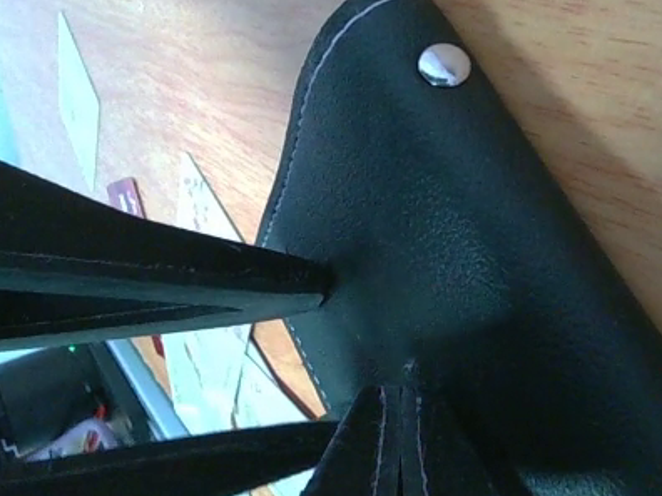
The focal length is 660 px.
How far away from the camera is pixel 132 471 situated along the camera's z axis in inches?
3.43

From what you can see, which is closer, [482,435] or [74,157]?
[482,435]

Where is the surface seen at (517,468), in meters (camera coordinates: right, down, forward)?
(0.025, 0.029, 0.087)

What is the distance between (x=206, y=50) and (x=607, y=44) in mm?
122

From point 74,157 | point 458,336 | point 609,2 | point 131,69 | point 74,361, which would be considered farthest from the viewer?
point 74,361

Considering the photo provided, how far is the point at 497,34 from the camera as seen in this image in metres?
0.08

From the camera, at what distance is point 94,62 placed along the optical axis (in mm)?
276

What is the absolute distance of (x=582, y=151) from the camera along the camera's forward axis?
7.7 cm

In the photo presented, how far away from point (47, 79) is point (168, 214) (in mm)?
192

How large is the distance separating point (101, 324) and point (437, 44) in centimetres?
7.9

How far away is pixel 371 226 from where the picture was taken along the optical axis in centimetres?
9.8

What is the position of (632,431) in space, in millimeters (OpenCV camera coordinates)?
(32, 20, 69)

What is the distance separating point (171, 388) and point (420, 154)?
285mm

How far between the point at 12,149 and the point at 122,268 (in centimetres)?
68.4

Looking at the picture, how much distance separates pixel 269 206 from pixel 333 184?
2.6cm

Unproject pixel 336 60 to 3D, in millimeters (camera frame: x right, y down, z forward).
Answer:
(1, -26, 90)

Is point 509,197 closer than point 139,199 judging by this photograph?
Yes

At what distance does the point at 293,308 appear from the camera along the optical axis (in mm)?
123

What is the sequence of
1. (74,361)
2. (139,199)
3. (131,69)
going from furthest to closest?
(74,361), (139,199), (131,69)

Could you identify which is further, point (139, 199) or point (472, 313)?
point (139, 199)

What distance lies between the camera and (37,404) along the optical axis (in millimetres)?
458

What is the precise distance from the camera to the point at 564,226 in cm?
7.5

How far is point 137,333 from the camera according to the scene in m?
0.13
